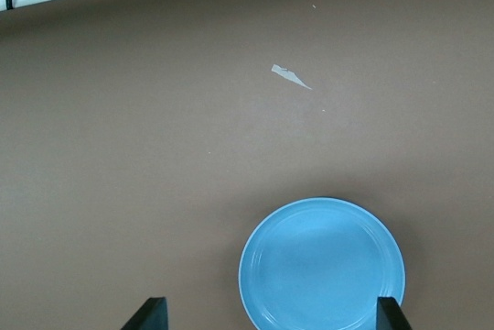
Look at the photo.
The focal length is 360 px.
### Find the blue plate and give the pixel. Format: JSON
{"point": [321, 276]}

